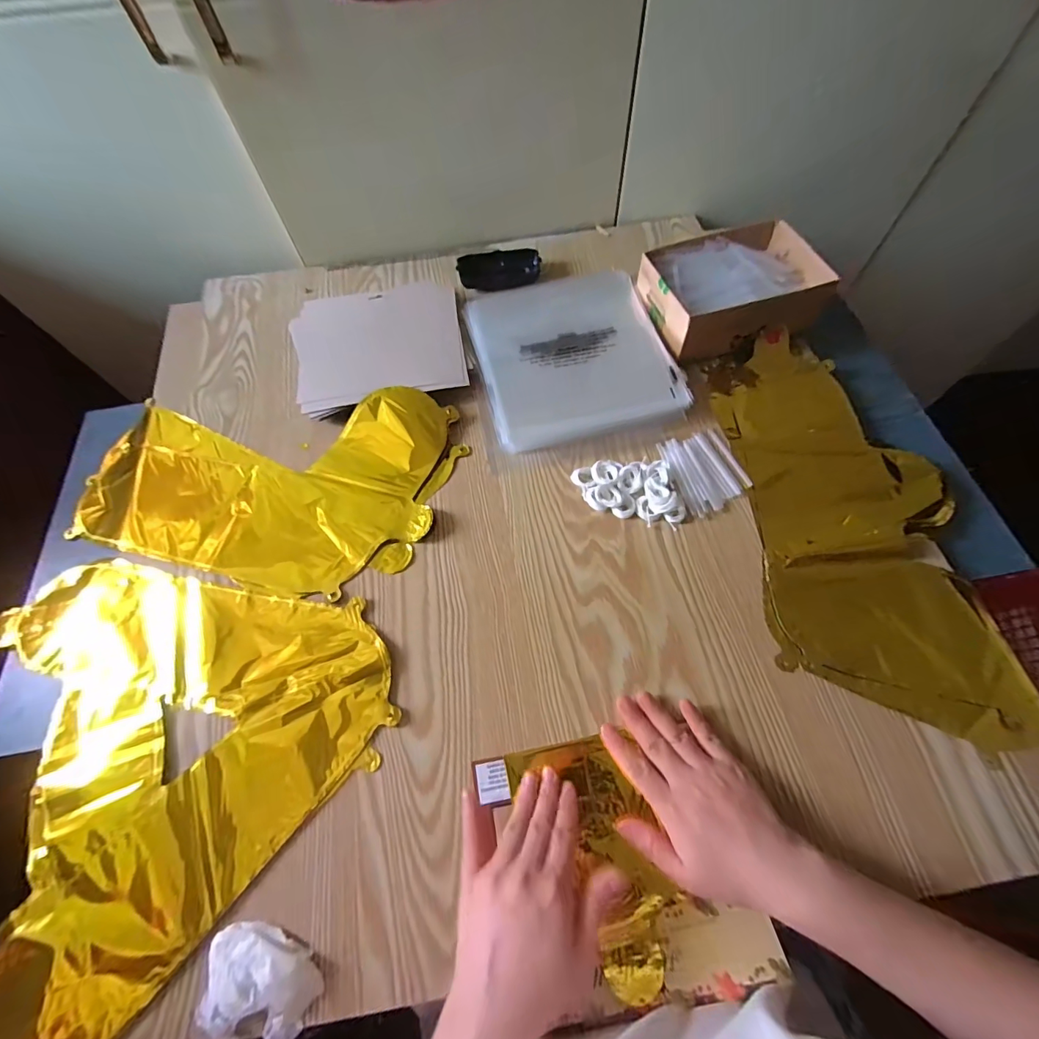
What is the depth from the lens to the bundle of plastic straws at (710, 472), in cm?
48.4
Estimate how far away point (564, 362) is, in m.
0.538
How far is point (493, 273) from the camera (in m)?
0.626
